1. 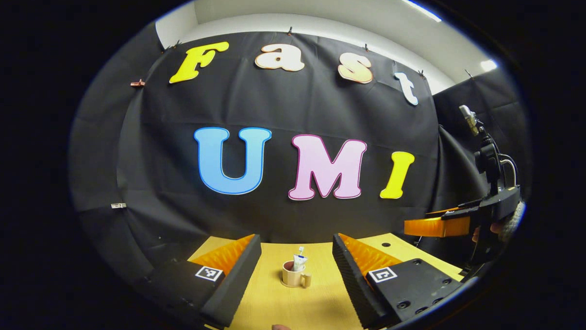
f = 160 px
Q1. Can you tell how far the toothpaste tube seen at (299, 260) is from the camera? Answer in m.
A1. 0.394 m.

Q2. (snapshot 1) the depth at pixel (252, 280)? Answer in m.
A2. 0.418 m.

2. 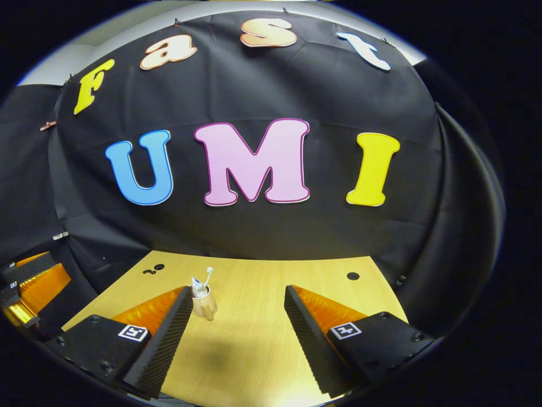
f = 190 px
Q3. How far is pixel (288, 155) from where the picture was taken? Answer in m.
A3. 0.545 m.

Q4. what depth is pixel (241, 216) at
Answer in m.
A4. 0.642 m.

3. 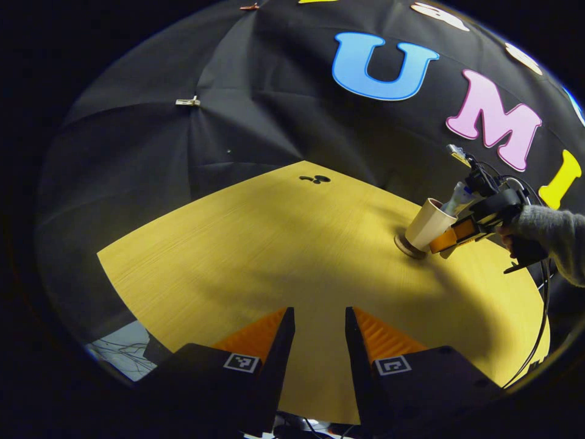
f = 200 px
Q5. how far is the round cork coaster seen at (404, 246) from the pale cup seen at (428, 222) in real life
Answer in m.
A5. 0.084 m.

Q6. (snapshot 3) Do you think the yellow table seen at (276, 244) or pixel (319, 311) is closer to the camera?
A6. Pixel (319, 311).

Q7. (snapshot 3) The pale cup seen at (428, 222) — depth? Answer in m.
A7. 0.313 m.

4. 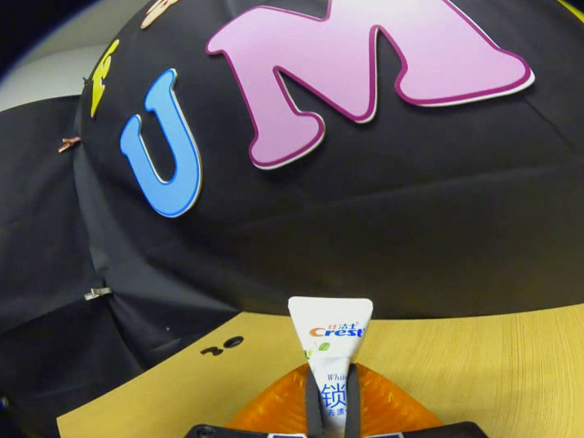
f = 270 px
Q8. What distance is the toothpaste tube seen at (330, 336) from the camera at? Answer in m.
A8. 0.129 m.

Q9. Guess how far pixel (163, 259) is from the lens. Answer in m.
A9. 0.700 m.

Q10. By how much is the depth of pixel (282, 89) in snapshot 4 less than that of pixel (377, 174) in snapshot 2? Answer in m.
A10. 0.265 m.

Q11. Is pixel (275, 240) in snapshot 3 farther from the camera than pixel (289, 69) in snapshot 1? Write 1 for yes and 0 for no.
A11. 0

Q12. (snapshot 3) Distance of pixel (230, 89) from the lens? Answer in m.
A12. 0.531 m.

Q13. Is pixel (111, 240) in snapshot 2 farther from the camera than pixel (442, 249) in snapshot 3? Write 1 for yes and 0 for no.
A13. 1

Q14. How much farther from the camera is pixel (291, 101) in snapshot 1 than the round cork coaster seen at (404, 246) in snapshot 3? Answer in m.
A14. 0.251 m.

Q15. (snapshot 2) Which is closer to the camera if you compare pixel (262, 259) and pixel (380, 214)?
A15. Pixel (380, 214).

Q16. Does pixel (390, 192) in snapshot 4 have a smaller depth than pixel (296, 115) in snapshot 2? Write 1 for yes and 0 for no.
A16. 1

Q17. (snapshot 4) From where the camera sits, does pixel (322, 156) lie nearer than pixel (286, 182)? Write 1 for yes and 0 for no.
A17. 1

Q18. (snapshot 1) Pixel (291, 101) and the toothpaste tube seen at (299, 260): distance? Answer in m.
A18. 0.679 m.

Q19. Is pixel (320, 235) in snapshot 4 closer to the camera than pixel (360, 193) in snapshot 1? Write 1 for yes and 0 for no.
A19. 1

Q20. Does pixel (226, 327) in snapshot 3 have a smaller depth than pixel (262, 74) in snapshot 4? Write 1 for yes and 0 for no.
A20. 1

